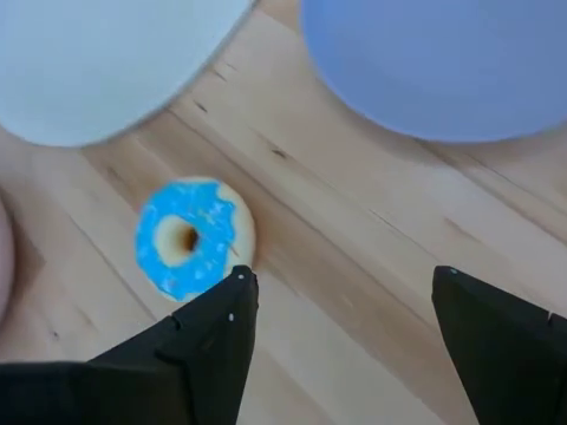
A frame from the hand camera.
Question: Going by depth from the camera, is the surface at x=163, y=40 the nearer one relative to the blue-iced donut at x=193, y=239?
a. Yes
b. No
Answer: b

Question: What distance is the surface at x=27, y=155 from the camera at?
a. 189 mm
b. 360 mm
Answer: b

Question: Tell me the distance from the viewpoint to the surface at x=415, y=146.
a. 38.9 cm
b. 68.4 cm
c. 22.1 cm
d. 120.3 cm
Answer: c

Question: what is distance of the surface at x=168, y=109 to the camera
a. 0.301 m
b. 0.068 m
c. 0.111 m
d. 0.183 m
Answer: a

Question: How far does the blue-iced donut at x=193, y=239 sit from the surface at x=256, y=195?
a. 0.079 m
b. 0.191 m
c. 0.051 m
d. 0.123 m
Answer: c

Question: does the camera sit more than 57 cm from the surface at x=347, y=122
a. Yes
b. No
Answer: b

